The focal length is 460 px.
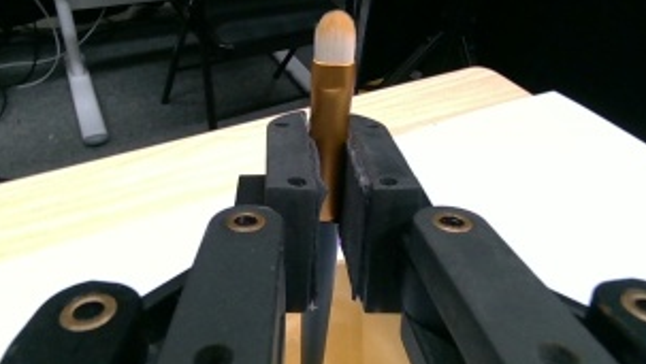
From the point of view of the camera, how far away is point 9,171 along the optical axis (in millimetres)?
1197

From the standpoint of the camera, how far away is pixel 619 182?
1.427ft

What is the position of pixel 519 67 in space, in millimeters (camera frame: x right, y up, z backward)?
(544, 322, -1304)

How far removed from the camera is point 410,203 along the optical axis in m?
0.08

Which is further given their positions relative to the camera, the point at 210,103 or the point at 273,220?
the point at 210,103

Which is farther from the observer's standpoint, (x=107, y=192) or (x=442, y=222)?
(x=107, y=192)

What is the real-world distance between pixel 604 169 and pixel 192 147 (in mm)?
384

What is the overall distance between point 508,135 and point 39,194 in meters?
0.43

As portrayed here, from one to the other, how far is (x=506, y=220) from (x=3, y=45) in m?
1.92

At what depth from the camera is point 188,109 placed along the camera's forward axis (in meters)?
1.50

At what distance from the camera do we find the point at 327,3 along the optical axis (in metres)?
1.21

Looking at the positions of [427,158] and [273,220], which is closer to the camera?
[273,220]

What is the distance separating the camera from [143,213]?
1.177 ft

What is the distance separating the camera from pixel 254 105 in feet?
5.00

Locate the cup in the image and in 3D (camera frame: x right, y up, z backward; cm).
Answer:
(365, 354), at (2.0, -8.1, -22.4)

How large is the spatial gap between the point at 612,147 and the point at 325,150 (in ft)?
1.54

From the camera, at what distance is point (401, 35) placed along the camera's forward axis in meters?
1.40

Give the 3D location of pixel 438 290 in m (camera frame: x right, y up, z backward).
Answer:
(0.016, -0.015, -0.067)
